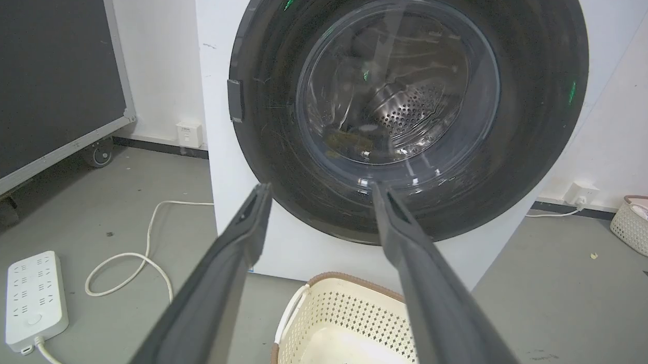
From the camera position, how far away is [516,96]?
34.0cm

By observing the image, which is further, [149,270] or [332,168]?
[149,270]

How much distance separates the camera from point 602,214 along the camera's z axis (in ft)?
3.529

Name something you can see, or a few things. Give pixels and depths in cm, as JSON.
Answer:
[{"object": "door", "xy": [405, 97], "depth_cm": 41.4}]

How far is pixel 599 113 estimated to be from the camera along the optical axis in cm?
85.7

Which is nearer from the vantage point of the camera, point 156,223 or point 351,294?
point 351,294

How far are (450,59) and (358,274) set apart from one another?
1.566 feet

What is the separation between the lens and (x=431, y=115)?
42.5cm

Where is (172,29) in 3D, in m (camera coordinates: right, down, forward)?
(-0.535, -0.540, 0.859)

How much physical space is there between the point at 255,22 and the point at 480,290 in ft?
2.737

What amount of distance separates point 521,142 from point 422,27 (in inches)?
8.61

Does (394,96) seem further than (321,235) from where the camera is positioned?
No

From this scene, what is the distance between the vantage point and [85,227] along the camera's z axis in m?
0.734

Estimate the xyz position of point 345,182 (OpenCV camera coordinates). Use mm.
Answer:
(39, 1, 477)

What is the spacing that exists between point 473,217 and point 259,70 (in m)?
0.413

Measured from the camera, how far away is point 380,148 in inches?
18.35

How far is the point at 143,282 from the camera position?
0.613 metres

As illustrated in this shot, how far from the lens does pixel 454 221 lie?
0.433 m
